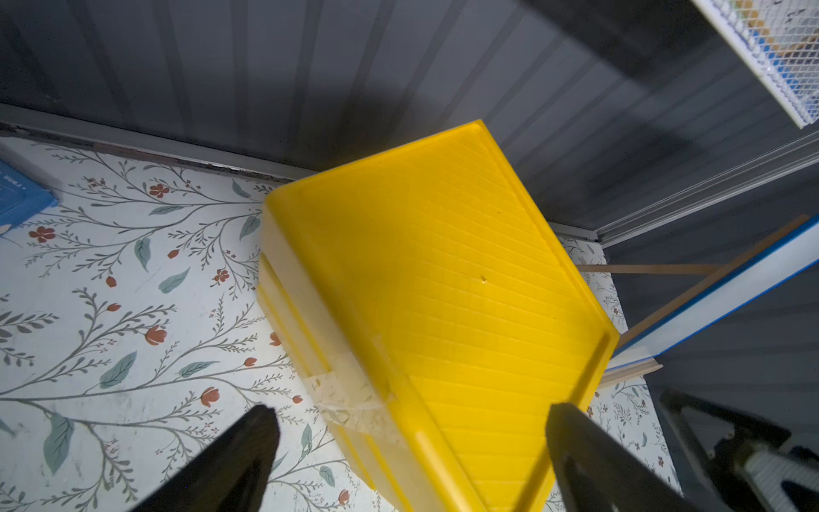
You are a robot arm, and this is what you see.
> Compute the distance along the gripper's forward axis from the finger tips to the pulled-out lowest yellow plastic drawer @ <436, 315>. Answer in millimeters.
Roughly 65 millimeters.
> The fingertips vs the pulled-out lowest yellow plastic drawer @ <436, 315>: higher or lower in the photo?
The fingertips are lower in the photo.
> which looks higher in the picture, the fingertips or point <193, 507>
The fingertips are higher in the picture.
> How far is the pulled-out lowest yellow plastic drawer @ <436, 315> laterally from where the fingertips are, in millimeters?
15 millimeters right, roughly.
